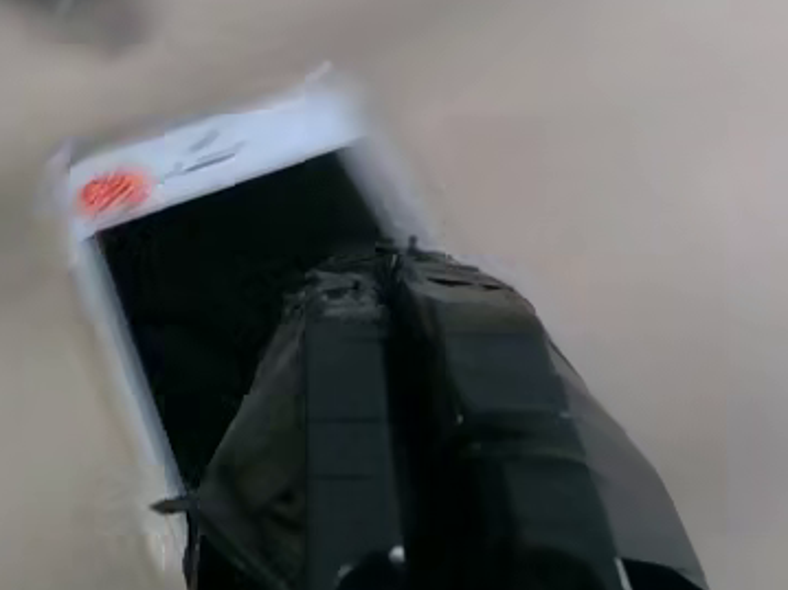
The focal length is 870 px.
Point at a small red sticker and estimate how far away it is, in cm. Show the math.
Location: (121, 187)
Edge pixels: (80, 199), (148, 182)
Apparent size = sqrt((148 - 80)^2 + (199 - 182)^2) = 70 px
Actual size ≈ 1.3 cm
Depth = focal length * actual size / apparent size = 870 * 1.3 / 70 = 16.2 cm
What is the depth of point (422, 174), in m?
0.165
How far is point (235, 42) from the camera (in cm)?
18.0
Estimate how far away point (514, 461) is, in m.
0.061
